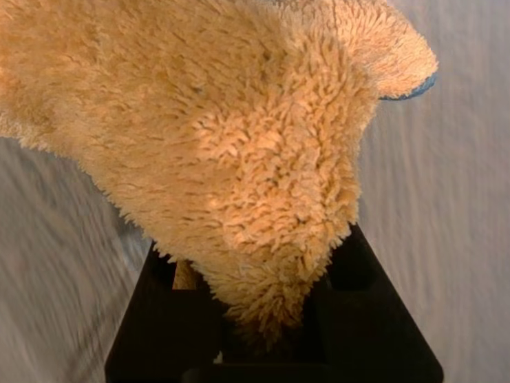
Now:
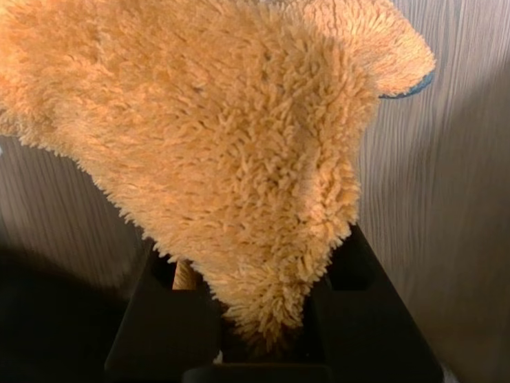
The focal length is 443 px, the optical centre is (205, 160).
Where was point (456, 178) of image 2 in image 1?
out of view
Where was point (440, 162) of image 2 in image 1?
out of view
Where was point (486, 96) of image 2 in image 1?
out of view
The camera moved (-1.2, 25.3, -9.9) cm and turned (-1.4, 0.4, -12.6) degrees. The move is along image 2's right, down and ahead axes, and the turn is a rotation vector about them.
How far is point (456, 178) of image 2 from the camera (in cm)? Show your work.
Match in image 1: out of view, so can't triangulate
Estimated depth ≈ 49.8 cm
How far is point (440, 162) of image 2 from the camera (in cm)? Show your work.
Match in image 1: out of view, so can't triangulate
Estimated depth ≈ 48.8 cm
